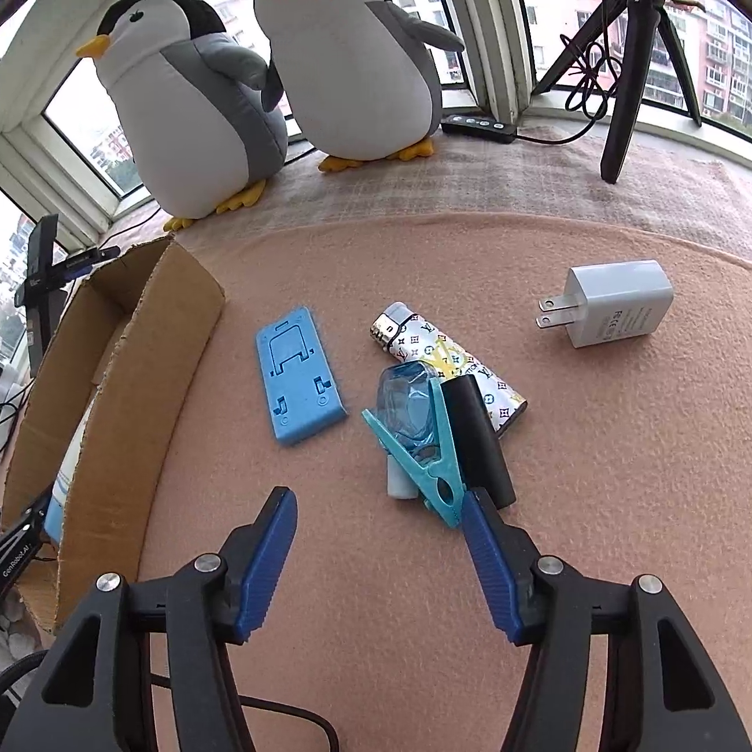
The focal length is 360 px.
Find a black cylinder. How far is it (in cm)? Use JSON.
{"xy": [480, 455], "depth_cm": 12.4}
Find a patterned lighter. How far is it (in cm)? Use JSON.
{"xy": [409, 338], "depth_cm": 16.2}
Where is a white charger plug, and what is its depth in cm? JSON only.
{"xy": [605, 301], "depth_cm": 11.5}
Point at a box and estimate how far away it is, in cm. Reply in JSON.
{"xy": [136, 327], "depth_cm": 15.8}
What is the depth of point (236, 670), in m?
0.13
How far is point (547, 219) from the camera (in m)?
0.18
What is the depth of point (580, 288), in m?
0.12
